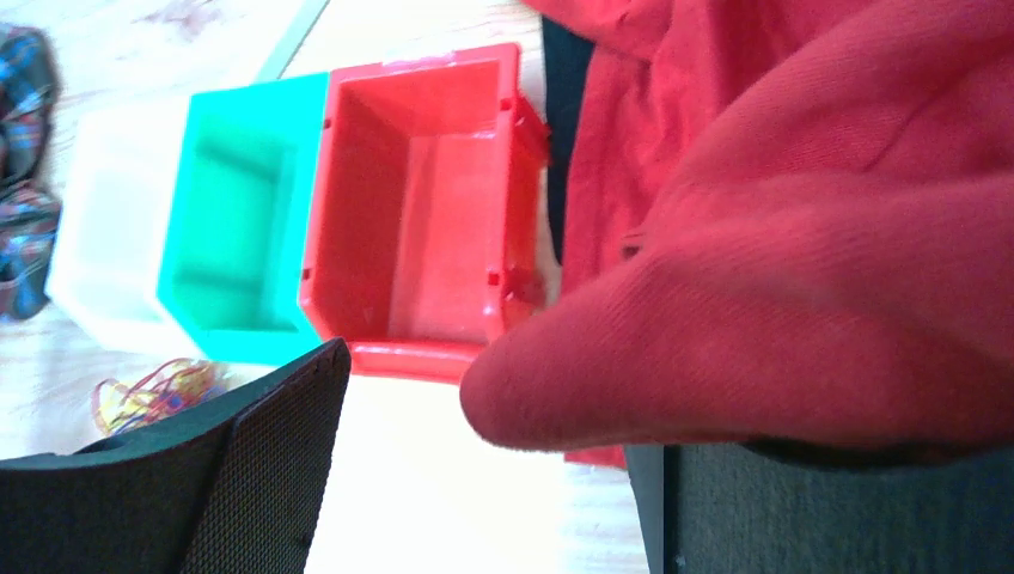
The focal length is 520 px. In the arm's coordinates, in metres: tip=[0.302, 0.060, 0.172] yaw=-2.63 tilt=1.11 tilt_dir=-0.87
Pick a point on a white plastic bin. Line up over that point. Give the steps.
White plastic bin: at (121, 178)
Spot straight below the gripper: (595, 370)
Gap right in the image ≈ -0.368 m
Gap up in the image ≈ 0.156 m
Image right, in the arm's axes = (cos(yaw), sin(yaw)) = (cos(-2.63), sin(-2.63)) = (-0.872, -0.490)
Image up, in the arm's axes = (-sin(yaw), cos(yaw)) = (0.490, -0.872)
Move = gap right × image right + gap up × image up = -0.368 × (-0.872, -0.490) + 0.156 × (0.490, -0.872) = (0.397, 0.044) m
Goal = tip + move = (0.302, 0.060) + (0.397, 0.044) = (0.699, 0.104) m
Length of the move = √(0.397² + 0.044²) = 0.399 m
Lined up before moving (within 0.02 m)? 0.399 ≥ 0.02, so no
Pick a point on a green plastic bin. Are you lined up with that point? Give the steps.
Green plastic bin: at (230, 274)
Spot straight below the gripper: (595, 370)
Gap right in the image ≈ -0.257 m
Gap up in the image ≈ 0.072 m
Image right, in the arm's axes = (cos(yaw), sin(yaw)) = (cos(-2.63), sin(-2.63)) = (-0.872, -0.490)
Image up, in the arm's axes = (-sin(yaw), cos(yaw)) = (0.490, -0.872)
Move = gap right × image right + gap up × image up = -0.257 × (-0.872, -0.490) + 0.072 × (0.490, -0.872) = (0.259, 0.063) m
Goal = tip + move = (0.302, 0.060) + (0.259, 0.063) = (0.561, 0.123) m
Length of the move = √(0.259² + 0.063²) = 0.267 m
Lined up (within 0.02 m)? 0.267 ≥ 0.02, so no
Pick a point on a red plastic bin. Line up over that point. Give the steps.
Red plastic bin: at (420, 274)
Spot straight below the gripper: (595, 370)
Gap right in the image ≈ -0.115 m
Gap up in the image ≈ 0.065 m
Image right, in the arm's axes = (cos(yaw), sin(yaw)) = (cos(-2.63), sin(-2.63)) = (-0.872, -0.490)
Image up, in the arm's axes = (-sin(yaw), cos(yaw)) = (0.490, -0.872)
Move = gap right × image right + gap up × image up = -0.115 × (-0.872, -0.490) + 0.065 × (0.490, -0.872) = (0.132, 0.000) m
Goal = tip + move = (0.302, 0.060) + (0.132, 0.000) = (0.434, 0.060) m
Length of the move = √(0.132² + 0.000²) = 0.132 m
Lined up before moving (within 0.02 m)? 0.132 ≥ 0.02, so no
